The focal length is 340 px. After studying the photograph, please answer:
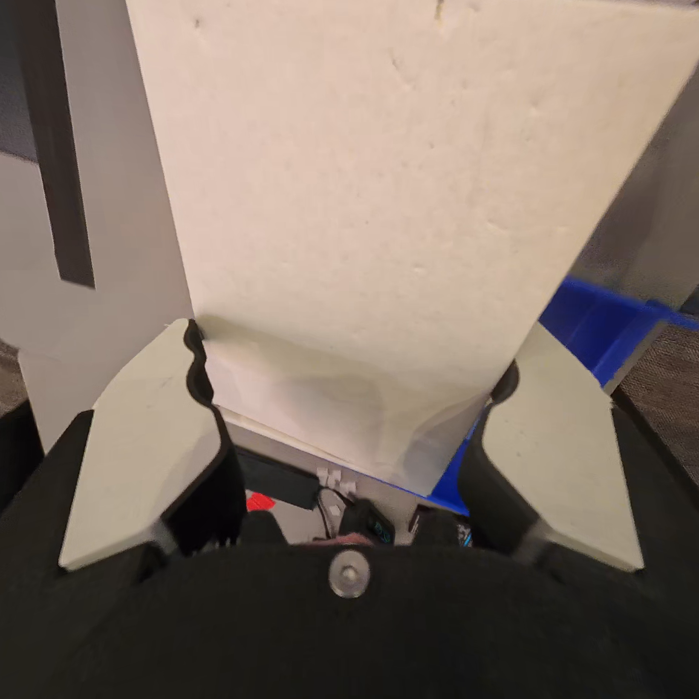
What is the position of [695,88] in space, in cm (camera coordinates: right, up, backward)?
(22.8, 17.2, -21.6)

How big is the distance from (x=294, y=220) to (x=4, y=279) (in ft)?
1.854

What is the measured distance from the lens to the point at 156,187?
1.105ft

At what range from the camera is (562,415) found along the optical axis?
0.261 feet

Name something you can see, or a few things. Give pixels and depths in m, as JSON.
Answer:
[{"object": "blue bin", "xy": [598, 333], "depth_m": 0.281}, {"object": "closed white mailer box", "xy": [341, 169], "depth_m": 0.072}]

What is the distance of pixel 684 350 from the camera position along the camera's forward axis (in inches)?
36.38

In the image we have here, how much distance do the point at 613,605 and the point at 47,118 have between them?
0.505 meters

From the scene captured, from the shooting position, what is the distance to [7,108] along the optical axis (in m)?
0.332

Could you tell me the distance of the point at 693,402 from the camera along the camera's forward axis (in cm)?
98.3

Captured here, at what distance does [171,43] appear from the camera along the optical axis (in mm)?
67

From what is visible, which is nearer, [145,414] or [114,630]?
[114,630]

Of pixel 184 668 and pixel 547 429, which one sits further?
pixel 547 429

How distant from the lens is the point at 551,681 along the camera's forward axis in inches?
1.63

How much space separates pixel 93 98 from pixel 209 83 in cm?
36.2

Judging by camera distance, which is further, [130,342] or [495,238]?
[130,342]

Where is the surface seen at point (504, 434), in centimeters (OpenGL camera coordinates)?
(3.4, -1.8, -7.5)

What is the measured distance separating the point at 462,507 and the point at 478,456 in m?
0.265

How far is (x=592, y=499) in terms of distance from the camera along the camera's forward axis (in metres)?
0.063
